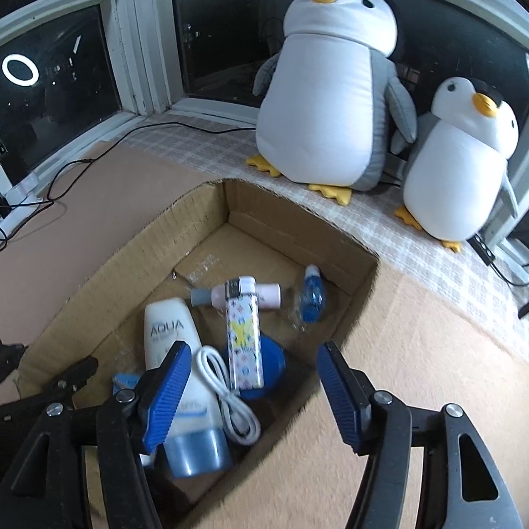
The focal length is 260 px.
Facing the camera, which way do I nudge the small blue bottle at column 313, row 299 so it gets nearer the small white bottle at column 195, row 444, my right or left?
right
To widen the gap between the small white bottle at column 195, row 444 and the small blue bottle at column 313, row 299 by moving only the small white bottle at column 195, row 444, should it be shoved right or left in the image?
left
